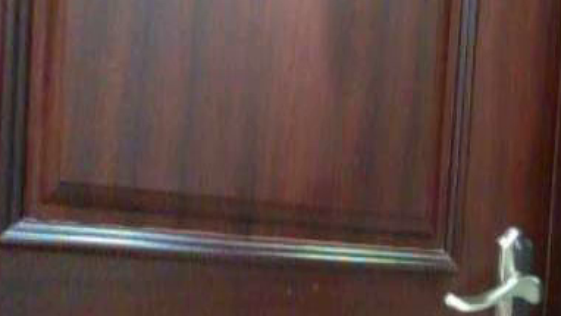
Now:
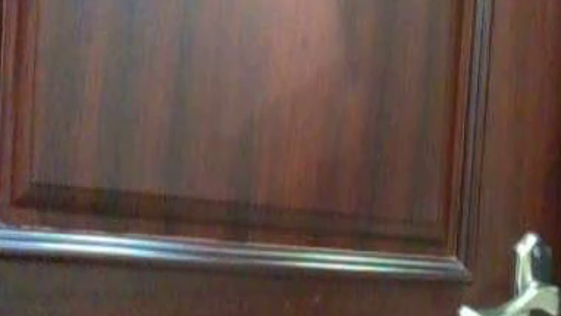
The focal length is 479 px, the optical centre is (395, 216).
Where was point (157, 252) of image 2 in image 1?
[171, 244]
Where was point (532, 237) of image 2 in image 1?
[514, 231]
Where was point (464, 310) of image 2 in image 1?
[451, 298]
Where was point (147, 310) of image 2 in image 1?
[162, 297]
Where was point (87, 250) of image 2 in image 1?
[108, 242]
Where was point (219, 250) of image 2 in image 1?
[227, 242]
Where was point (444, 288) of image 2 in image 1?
[432, 278]
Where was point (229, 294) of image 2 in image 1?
[236, 282]
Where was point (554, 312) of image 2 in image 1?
[534, 300]
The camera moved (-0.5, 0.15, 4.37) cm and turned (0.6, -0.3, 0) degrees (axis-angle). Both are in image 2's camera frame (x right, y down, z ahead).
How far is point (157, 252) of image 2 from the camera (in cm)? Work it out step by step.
In image 1: (171, 244)
Lens distortion: small, but non-square pixels can throw off triangulation
Depth ≈ 41.6 cm
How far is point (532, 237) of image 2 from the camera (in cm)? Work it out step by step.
In image 1: (514, 231)
Lens distortion: small
Without the rotation = (514, 231) rotated by (-0.6, 0.3, 0) degrees = (517, 236)
Disparity in x = 517 − 532 = -15 px
Pixels from centre = 517 − 395 = 122 px
Depth = (focal length × move right − pixels from centre × move ahead) / disparity = (479 × (-0.5) − 122 × 4.37) / (-15) = (-239.5 − 533.14) / (-15) = -772.64 / (-15) = 51.5 cm
